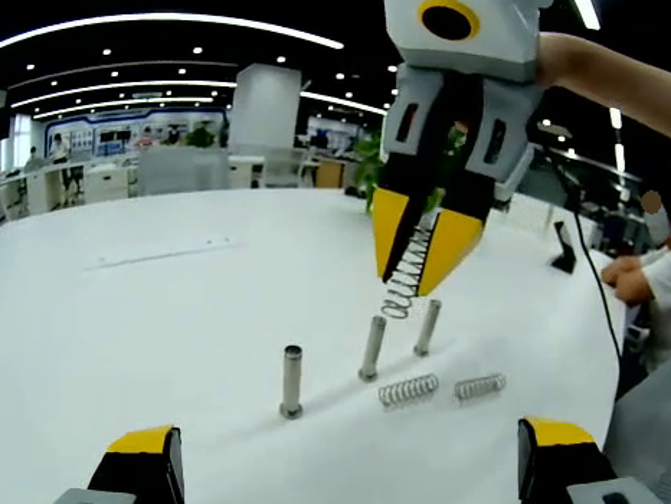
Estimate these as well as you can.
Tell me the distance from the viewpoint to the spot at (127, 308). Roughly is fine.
Approx. 29 centimetres
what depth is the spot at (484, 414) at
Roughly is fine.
Approx. 21 centimetres
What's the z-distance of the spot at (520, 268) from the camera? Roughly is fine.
Approx. 63 centimetres
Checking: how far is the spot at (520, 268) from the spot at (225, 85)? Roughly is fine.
Approx. 655 centimetres
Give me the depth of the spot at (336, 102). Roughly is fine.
Approx. 600 centimetres
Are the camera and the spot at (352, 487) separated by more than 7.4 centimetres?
Yes
